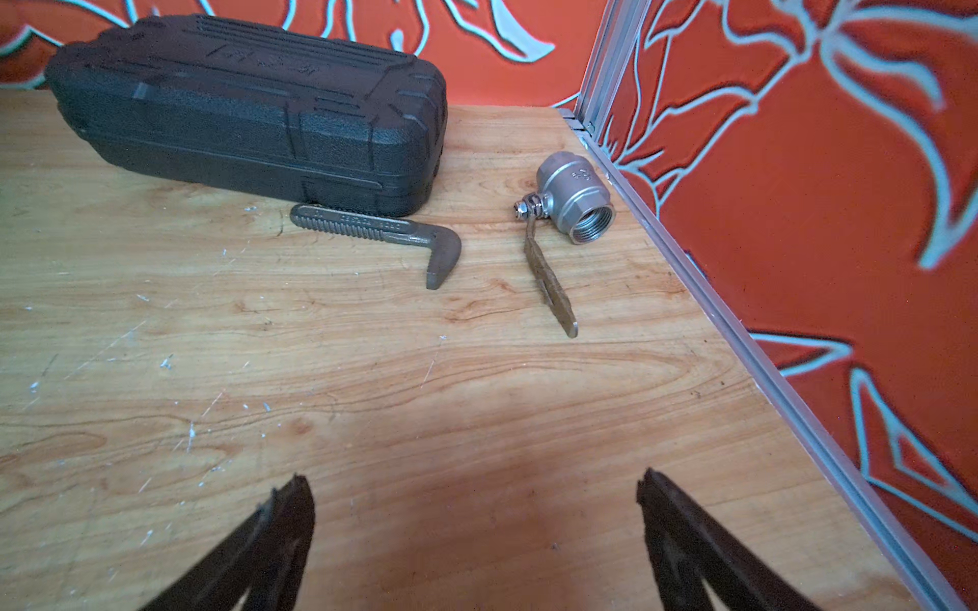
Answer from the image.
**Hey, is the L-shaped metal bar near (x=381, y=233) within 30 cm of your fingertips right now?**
yes

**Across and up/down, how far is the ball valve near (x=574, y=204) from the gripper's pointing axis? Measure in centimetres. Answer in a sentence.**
To line the gripper up with the ball valve near (x=574, y=204) in its own frame, it should move 7.3 cm to the right and 3.2 cm up.

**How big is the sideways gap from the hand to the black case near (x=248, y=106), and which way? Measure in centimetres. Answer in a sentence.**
The lateral shift required before the jaws line up with the black case near (x=248, y=106) is 13.8 cm to the left.

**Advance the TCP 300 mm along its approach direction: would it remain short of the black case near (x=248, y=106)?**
no

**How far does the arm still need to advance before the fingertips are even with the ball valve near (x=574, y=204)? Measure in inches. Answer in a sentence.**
For the fingertips to be even with the ball valve near (x=574, y=204), the arm must advance 7.3 in.

